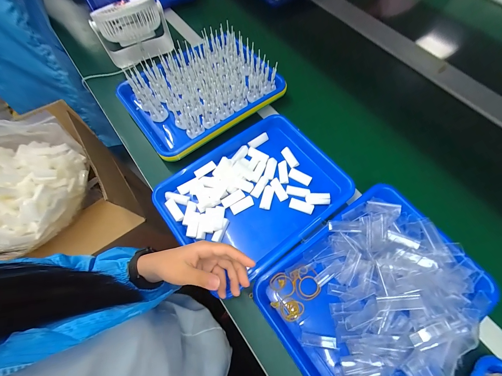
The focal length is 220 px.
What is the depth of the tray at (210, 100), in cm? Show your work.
Opposite edges: (150, 142), (277, 63)
Real span ≈ 34.0 cm
Span in pixels = √((277 - 150)² + (142 - 63)²) = 150 px
Distance from the camera = focal length × real span / span in pixels = 220 × 34.0 / 150 = 49.9 cm
